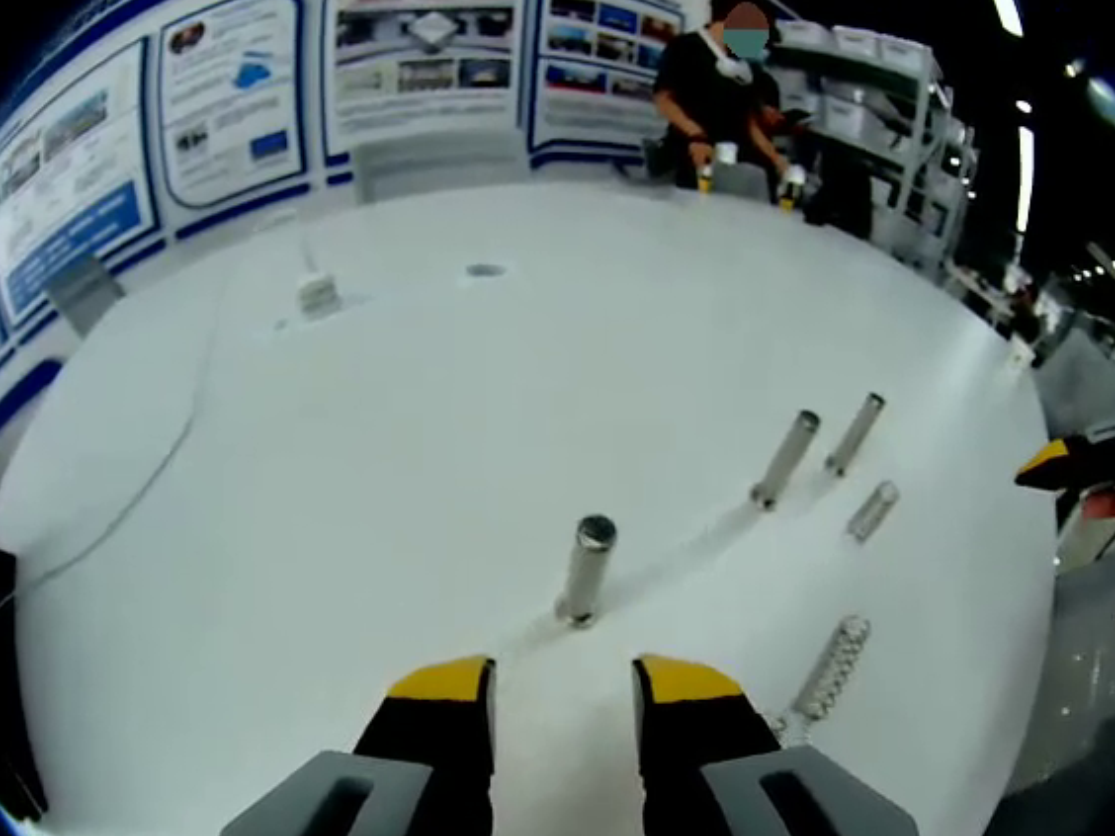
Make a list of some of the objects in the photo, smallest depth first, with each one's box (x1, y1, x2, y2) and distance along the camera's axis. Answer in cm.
1. metal cylinder: [556, 516, 617, 628]; 11.5 cm
2. metal cylinder: [751, 411, 820, 510]; 16.7 cm
3. metal cylinder: [848, 480, 900, 543]; 18.8 cm
4. metal cylinder: [826, 393, 886, 476]; 21.6 cm

